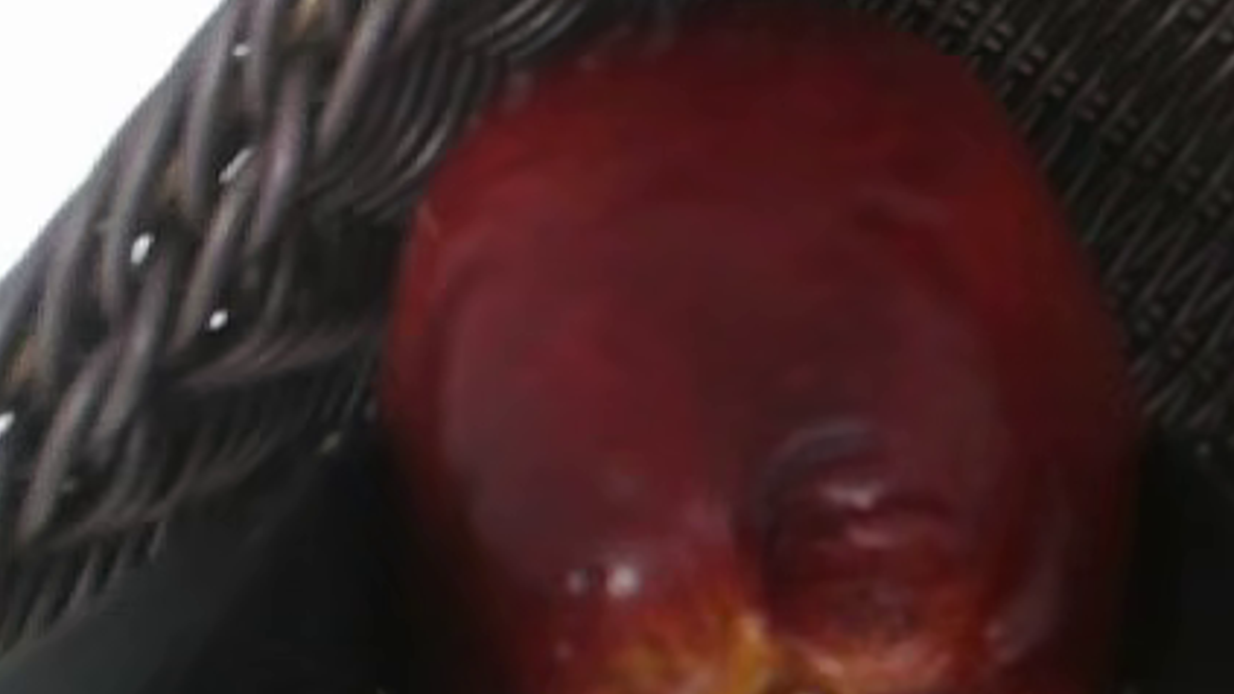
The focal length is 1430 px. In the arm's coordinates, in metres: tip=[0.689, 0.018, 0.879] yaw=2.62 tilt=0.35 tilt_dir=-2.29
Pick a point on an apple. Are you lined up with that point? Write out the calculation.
Apple: at (757, 400)
Going straight down, the gripper lands at: (753, 525)
Error right in the picture: about -0.002 m
Error up in the picture: about 0.016 m
Picture right, in the arm's axes = (cos(yaw), sin(yaw)) = (cos(2.62), sin(2.62)) = (-0.867, 0.498)
Picture up, in the arm's axes = (-sin(yaw), cos(yaw)) = (-0.498, -0.867)
Move = error right * picture right + error up * picture up = -0.002 * (-0.867, 0.498) + 0.016 * (-0.498, -0.867) = (-0.006, -0.015) m
Goal = tip + move = (0.689, 0.018) + (-0.006, -0.015) = (0.683, 0.003) m
Length of the move = sqrt((-0.006)^2 + (-0.015)^2) = 0.016 m
Lined up (within 0.02 m)? 0.016 < 0.02, so yes
